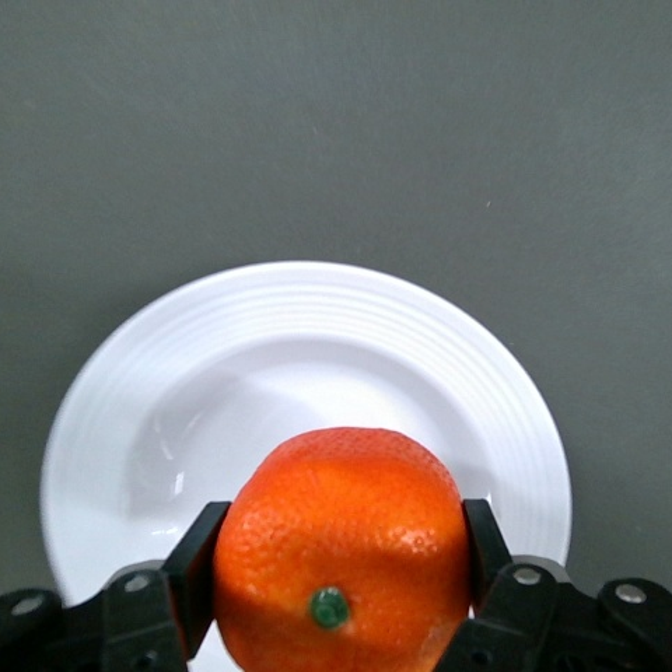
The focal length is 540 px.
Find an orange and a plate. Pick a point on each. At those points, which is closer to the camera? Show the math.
Orange: at (343, 553), depth ≈ 12.0 cm
Plate: at (256, 356), depth ≈ 22.9 cm
Compare the depths: 12.0 < 22.9
Closer to the camera: orange
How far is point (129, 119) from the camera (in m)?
0.229
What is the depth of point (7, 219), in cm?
23.6
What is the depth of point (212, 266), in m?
0.241
